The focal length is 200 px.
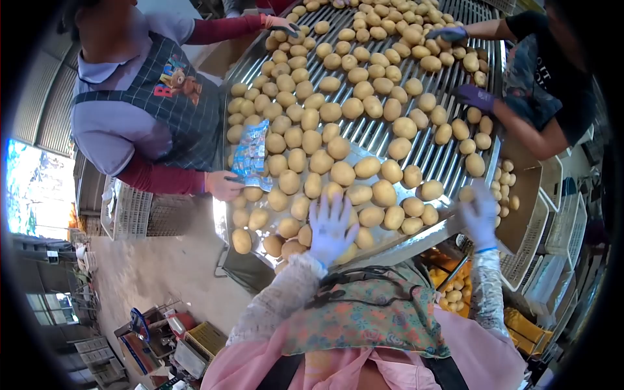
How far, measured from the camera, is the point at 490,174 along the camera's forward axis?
412 mm

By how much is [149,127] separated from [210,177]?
25.5 centimetres

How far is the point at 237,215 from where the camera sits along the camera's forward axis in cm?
59.4

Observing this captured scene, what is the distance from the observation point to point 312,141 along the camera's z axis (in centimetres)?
55.3

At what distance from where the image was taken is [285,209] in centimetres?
60.9

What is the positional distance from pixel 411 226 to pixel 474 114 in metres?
0.42

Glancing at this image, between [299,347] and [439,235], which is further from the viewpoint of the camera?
[439,235]

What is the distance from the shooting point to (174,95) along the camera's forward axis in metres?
0.37

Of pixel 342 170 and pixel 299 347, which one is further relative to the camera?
pixel 342 170

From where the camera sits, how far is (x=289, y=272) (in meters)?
0.42

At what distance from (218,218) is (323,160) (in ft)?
1.22

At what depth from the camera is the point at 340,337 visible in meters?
0.20

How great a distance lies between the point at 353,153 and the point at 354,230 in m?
0.22

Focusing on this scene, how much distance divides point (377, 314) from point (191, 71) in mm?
694

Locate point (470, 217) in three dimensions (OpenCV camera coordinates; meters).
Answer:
(0.370, 0.065, 0.355)

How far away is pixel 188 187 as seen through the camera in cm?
50.8

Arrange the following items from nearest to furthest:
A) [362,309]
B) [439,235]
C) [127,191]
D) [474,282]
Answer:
1. [362,309]
2. [474,282]
3. [439,235]
4. [127,191]

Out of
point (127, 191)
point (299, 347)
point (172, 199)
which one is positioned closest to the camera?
point (299, 347)

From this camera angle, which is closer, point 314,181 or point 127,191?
point 314,181

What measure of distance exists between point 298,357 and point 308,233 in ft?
1.18

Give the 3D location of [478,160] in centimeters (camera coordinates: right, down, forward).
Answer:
(48.4, -8.6, 42.6)

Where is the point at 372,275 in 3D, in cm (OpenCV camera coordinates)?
(13.9, 19.9, 42.0)

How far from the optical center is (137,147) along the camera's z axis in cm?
37.0
